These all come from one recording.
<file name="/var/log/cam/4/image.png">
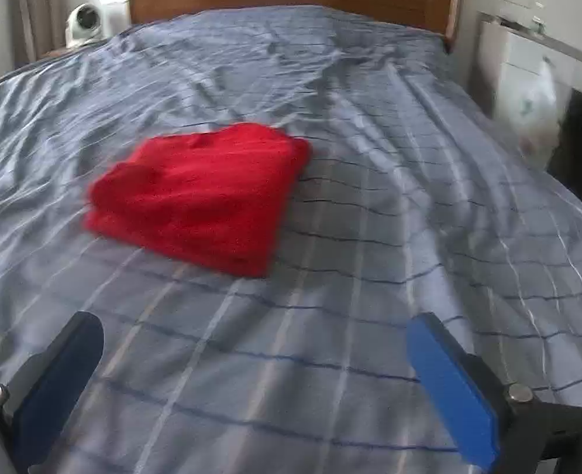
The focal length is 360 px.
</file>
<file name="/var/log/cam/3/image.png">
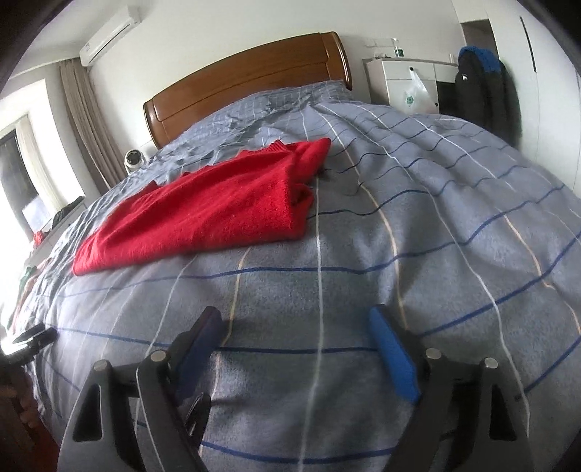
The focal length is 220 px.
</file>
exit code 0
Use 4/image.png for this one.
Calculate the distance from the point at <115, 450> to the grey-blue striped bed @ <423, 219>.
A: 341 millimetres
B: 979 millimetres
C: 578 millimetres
A
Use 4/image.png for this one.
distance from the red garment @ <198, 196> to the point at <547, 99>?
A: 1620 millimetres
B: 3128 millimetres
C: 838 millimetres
A
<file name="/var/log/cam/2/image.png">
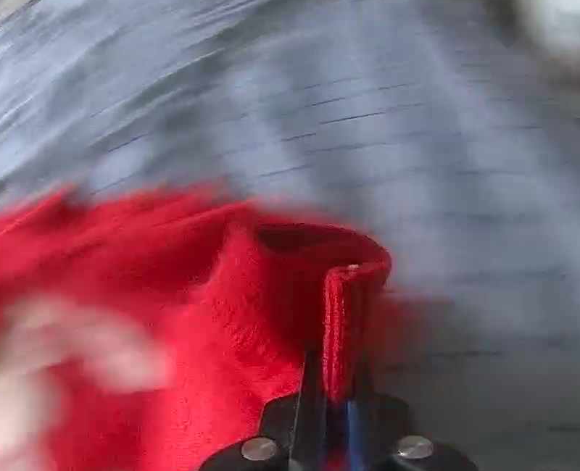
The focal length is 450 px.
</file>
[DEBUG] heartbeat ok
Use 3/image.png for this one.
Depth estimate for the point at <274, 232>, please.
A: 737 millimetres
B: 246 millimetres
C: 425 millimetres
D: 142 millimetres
D
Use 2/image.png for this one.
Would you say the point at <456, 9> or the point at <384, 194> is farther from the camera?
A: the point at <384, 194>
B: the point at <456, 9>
B
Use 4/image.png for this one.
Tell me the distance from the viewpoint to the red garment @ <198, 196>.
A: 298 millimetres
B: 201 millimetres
A
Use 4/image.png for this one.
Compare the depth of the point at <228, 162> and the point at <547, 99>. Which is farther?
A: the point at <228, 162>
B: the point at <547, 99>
B
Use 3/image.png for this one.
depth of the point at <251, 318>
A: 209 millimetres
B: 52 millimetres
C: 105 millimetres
C
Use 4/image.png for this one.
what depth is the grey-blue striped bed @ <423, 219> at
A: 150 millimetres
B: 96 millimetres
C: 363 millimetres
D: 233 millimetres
C
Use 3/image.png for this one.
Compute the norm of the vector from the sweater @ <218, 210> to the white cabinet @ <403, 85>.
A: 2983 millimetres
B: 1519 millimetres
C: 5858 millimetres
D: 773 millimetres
B
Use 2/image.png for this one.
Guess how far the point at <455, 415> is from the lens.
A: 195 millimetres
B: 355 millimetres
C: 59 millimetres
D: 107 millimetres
A
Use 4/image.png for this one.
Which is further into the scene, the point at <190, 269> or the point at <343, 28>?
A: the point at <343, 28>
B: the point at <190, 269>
A
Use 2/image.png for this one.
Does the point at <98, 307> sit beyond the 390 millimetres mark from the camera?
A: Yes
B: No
B
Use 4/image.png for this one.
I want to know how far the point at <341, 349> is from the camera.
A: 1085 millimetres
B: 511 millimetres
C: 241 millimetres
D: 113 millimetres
C
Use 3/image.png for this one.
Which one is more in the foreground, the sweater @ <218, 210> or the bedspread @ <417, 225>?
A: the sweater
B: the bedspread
B
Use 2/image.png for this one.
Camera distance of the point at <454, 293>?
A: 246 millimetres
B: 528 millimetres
A
